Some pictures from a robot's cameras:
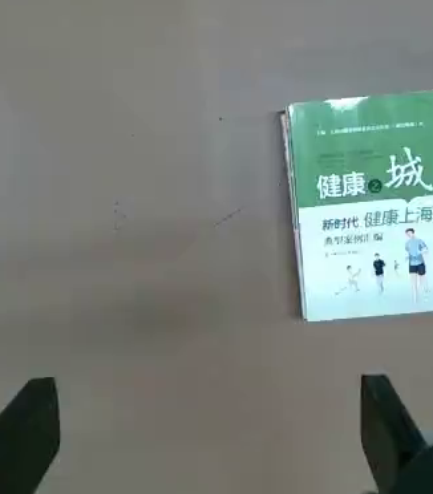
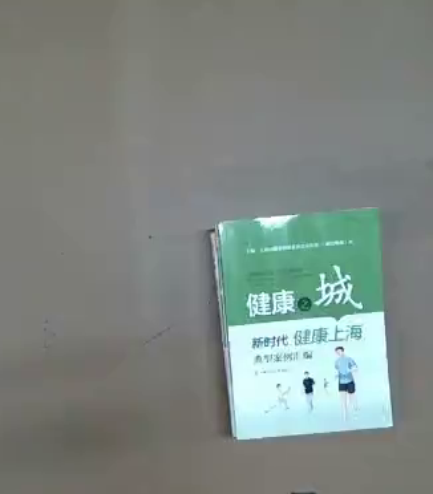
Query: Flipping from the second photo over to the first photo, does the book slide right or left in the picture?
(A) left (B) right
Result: B
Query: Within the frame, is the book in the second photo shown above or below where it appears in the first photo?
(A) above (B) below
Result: B
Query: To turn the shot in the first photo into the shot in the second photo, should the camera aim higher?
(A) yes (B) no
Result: A
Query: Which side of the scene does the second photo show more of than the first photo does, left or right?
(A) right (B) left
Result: A
